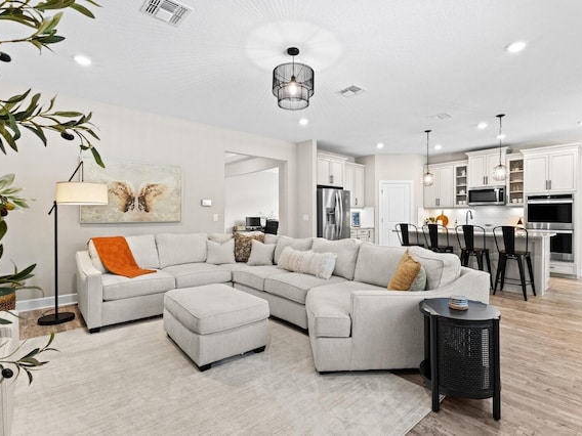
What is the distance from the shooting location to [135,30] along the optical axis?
2785 millimetres

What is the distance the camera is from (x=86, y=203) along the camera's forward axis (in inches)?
145

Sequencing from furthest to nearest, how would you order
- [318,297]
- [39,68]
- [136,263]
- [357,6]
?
[136,263] > [39,68] > [318,297] > [357,6]

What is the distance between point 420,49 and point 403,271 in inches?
80.4

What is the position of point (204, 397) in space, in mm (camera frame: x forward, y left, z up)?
(2229, 574, -1201)

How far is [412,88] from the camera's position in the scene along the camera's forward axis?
12.8ft

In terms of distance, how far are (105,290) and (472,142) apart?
6916mm

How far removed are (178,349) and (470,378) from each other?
2345mm

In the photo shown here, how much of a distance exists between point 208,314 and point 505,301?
402 cm

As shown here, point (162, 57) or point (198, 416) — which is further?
point (162, 57)

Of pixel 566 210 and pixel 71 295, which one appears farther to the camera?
pixel 566 210

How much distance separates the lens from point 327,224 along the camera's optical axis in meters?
6.82

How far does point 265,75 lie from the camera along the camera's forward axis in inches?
142

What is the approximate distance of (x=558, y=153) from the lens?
5.96m

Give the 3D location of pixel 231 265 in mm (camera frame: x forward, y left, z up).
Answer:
(4750, 848, -680)

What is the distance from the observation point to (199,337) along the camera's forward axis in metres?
2.58

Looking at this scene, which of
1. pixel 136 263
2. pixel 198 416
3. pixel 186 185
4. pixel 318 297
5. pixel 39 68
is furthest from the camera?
pixel 186 185

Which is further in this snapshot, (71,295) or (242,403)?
(71,295)

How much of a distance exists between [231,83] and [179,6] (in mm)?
1392

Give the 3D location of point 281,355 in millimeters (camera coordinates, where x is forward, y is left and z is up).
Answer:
(2821, 79, -1176)

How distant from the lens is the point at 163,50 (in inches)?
123

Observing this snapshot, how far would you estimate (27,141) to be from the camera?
4.13 metres

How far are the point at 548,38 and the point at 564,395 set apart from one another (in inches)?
113
